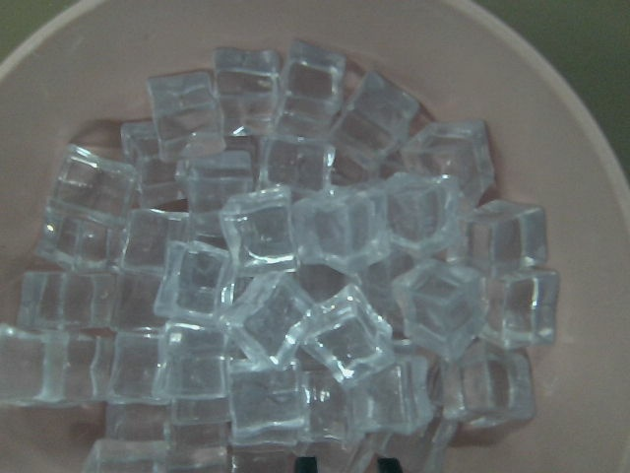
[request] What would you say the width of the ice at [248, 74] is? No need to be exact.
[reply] 2 centimetres
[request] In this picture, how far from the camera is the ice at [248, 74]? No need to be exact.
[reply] 15 centimetres
